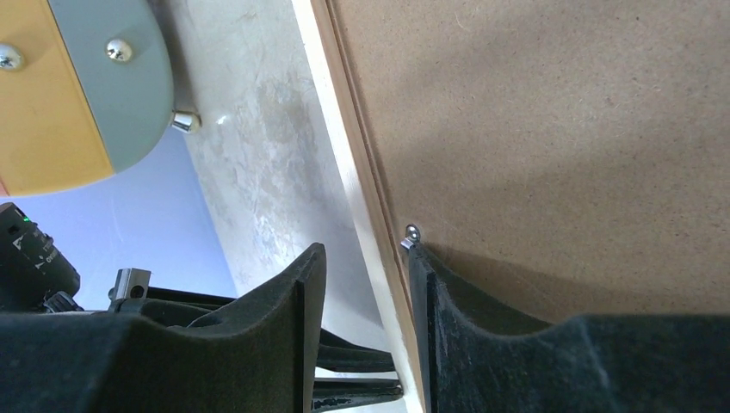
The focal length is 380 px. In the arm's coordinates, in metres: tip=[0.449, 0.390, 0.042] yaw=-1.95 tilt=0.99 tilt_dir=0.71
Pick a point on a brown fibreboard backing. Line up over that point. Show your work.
Brown fibreboard backing: at (546, 107)
Spot straight below the gripper: (390, 241)
Gap right in the picture: about 0.050 m
Gap up in the picture: about 0.063 m
Picture right, in the arm's axes = (cos(yaw), sin(yaw)) = (cos(-1.95), sin(-1.95)) = (-0.370, -0.929)
Picture up, in the arm's axes = (-sin(yaw), cos(yaw)) = (0.929, -0.370)
Move = gap right * picture right + gap up * picture up = 0.050 * (-0.370, -0.929) + 0.063 * (0.929, -0.370) = (0.040, -0.070) m
Goal = tip + move = (0.449, 0.390) + (0.040, -0.070) = (0.489, 0.320) m
Length of the move = sqrt(0.040^2 + (-0.070)^2) = 0.081 m
Lined up before moving (within 0.02 m)? 0.081 >= 0.02, so no
